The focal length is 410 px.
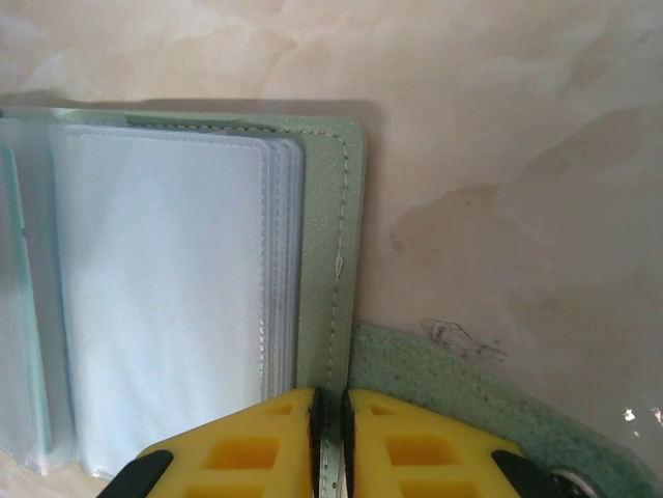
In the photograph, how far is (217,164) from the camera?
86mm

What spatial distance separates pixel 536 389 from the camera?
77 millimetres

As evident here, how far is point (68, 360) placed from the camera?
11.6cm

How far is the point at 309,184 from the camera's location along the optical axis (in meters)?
0.082

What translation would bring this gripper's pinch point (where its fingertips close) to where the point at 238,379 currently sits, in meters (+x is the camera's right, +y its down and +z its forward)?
(-0.022, -0.006, 0.001)

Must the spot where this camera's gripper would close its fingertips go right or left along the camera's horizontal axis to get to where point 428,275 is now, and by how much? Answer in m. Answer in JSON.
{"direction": "right", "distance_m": 0.018}

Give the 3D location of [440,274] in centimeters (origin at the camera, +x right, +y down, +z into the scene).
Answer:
(2.1, 0.4, 8.0)

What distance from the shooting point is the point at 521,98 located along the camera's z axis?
69mm

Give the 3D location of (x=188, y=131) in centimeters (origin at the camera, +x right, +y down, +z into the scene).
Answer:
(-3.3, -2.8, 9.4)

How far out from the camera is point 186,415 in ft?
0.336

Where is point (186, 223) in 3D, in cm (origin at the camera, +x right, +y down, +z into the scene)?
(-3.2, -0.7, 9.1)

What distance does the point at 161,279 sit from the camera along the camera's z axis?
0.316 feet

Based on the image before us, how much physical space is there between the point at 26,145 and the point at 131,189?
1.37 inches

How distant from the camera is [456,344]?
81 millimetres

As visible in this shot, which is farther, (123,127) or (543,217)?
(123,127)

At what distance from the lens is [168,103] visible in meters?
0.095

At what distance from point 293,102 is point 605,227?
0.062 m

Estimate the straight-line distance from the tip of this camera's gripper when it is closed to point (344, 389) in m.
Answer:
0.009

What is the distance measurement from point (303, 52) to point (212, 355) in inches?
2.73

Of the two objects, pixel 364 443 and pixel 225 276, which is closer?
pixel 364 443

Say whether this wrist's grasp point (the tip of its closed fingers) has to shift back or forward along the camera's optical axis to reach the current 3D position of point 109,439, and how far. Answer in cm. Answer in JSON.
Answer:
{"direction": "forward", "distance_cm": 2.3}

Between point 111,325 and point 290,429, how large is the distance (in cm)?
6.2

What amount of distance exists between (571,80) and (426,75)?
0.078 feet

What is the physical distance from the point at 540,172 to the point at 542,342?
31 millimetres
